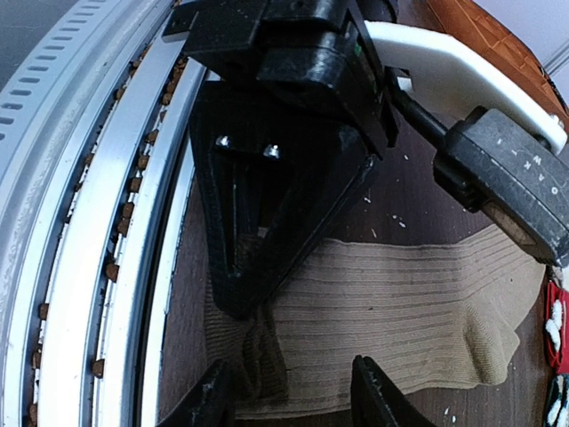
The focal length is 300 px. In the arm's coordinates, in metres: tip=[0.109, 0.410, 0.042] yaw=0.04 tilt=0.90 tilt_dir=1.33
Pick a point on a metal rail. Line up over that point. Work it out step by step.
Metal rail: pixel (90, 267)
Where the gripper would land: (272, 368)
Offset right in the picture ≈ -0.083 m
Offset up in the picture ≈ 0.036 m
Picture right, in the arm's axes = (cos(yaw), sin(yaw)) = (cos(0.04), sin(0.04)) = (0.999, 0.040)
Picture up, in the arm's axes = (-sin(yaw), cos(yaw)) = (-0.040, 0.999)
Move = offset right * picture right + offset up * picture up = -0.083 * (0.999, 0.040) + 0.036 * (-0.040, 0.999) = (-0.084, 0.033) m
New position = tip + move = (0.109, 0.410) + (-0.084, 0.033) = (0.025, 0.443) m
Distance to move = sqrt((-0.084)^2 + 0.033^2) = 0.090 m
Lined up before the move (within 0.02 m)? 0.090 >= 0.02, so no
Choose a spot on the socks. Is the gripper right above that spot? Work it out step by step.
Socks: pixel (400, 302)
Where the gripper would land: (272, 368)
Offset right in the picture ≈ 0.070 m
Offset up in the picture ≈ 0.029 m
Picture right, in the arm's axes = (cos(yaw), sin(yaw)) = (cos(0.04), sin(0.04)) = (0.999, 0.040)
Picture up, in the arm's axes = (-sin(yaw), cos(yaw)) = (-0.040, 0.999)
Move = offset right * picture right + offset up * picture up = 0.070 * (0.999, 0.040) + 0.029 * (-0.040, 0.999) = (0.069, 0.032) m
New position = tip + move = (0.109, 0.410) + (0.069, 0.032) = (0.178, 0.442) m
Distance to move = sqrt(0.069^2 + 0.032^2) = 0.076 m
Lined up (within 0.02 m)? 0.076 >= 0.02, so no
